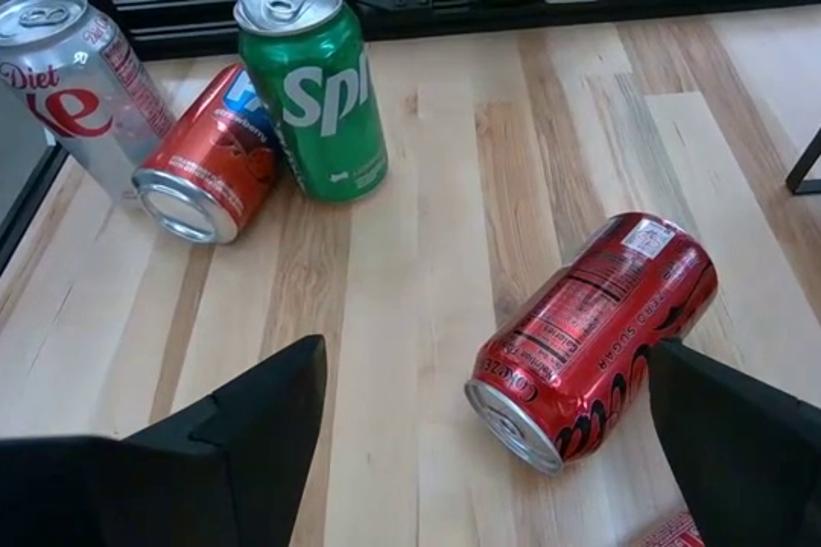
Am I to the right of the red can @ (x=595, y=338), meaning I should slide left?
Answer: No
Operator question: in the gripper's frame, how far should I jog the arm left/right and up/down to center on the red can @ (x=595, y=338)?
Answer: Shift 0.051 m to the right and 0.039 m down.
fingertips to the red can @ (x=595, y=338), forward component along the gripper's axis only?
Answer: The red can @ (x=595, y=338) is 0.083 m ahead.
